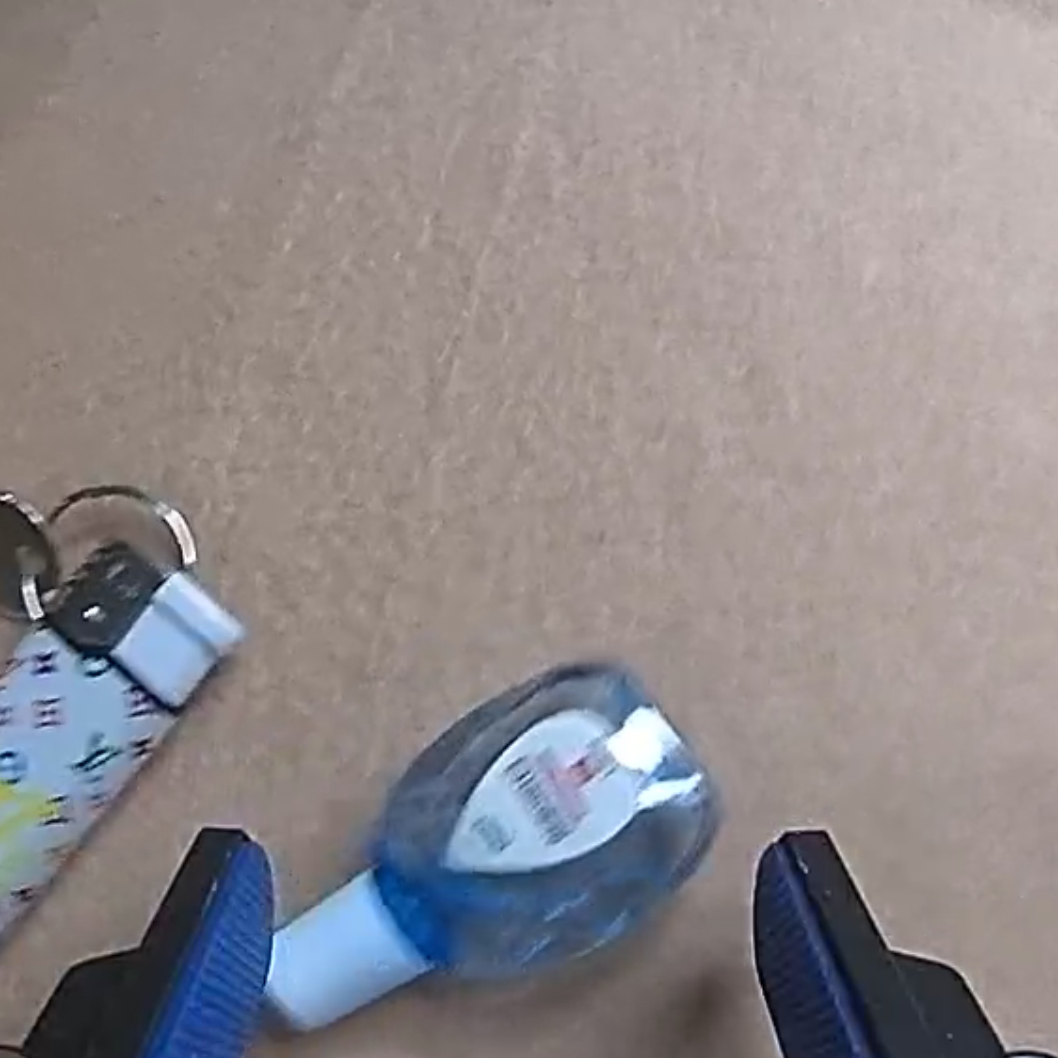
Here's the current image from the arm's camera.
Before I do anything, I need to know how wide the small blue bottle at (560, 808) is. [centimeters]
~2.6 cm.
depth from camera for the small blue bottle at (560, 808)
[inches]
~4.6 in.
